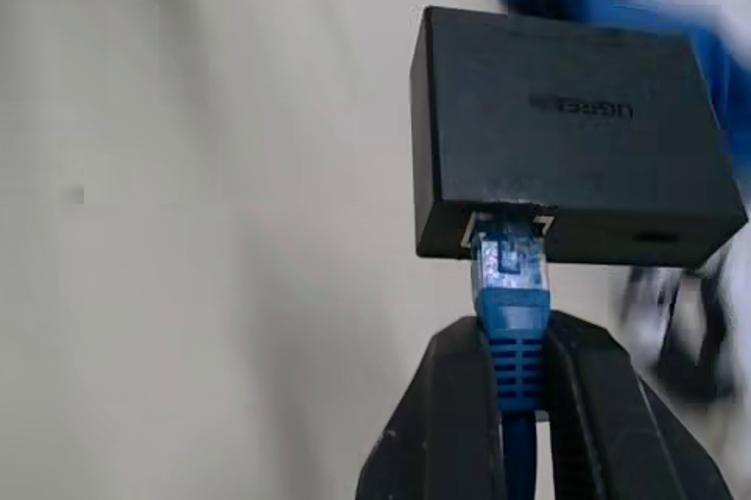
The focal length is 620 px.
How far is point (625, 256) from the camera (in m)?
0.11
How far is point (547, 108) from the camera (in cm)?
10.4
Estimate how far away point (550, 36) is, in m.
0.11
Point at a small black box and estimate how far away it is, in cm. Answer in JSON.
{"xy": [577, 130], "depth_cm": 10.4}
